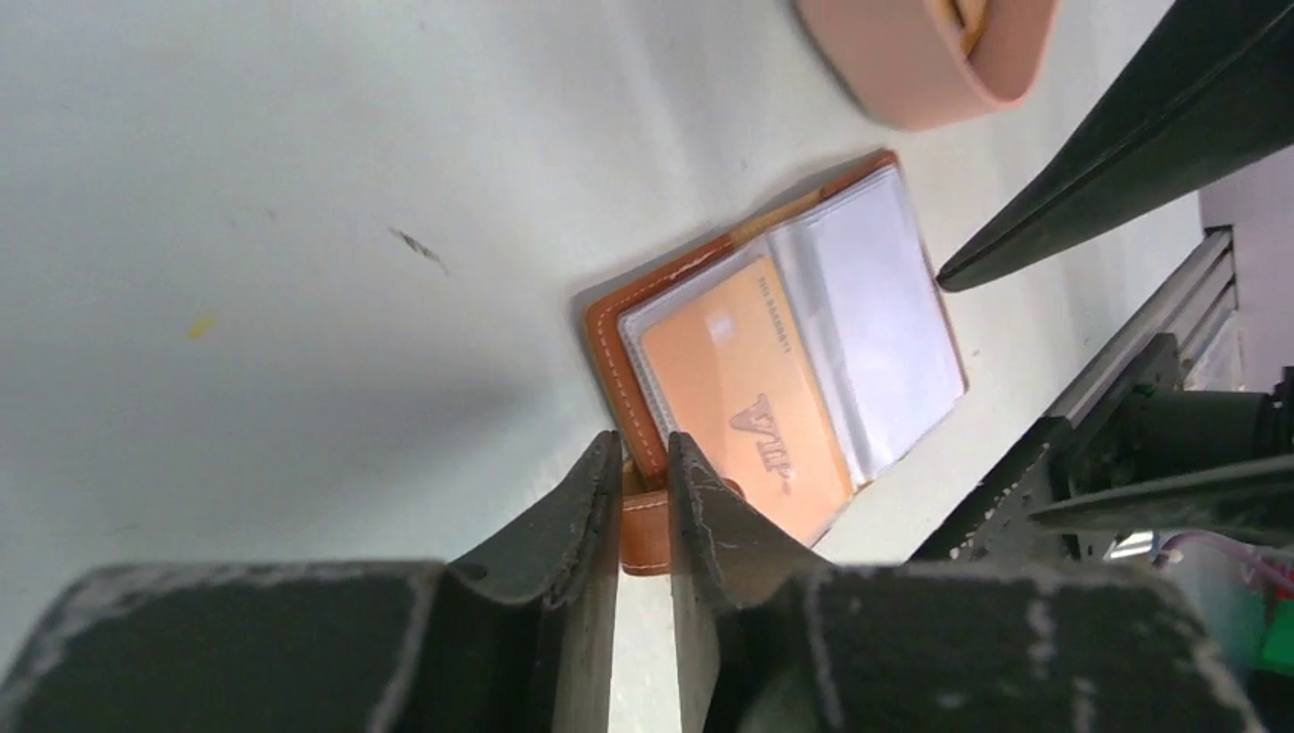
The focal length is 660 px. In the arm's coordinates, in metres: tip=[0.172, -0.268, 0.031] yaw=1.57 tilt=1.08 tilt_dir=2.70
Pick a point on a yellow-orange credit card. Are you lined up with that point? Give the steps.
Yellow-orange credit card: at (725, 350)
Going straight down, the gripper lands at: (589, 441)
Error right in the picture ≈ 0.039 m
Error up in the picture ≈ 0.024 m
Picture right, in the arm's axes = (cos(yaw), sin(yaw)) = (cos(1.57), sin(1.57)) = (0.001, 1.000)
Picture up, in the arm's axes = (-sin(yaw), cos(yaw)) = (-1.000, 0.001)
Move = error right · picture right + error up · picture up = 0.039 · (0.001, 1.000) + 0.024 · (-1.000, 0.001) = (-0.024, 0.039) m
Goal = tip + move = (0.172, -0.268) + (-0.024, 0.039) = (0.148, -0.229) m
Distance to move = √((-0.024)² + 0.039²) = 0.046 m
Lined up (within 0.02 m)? 0.046 ≥ 0.02, so no
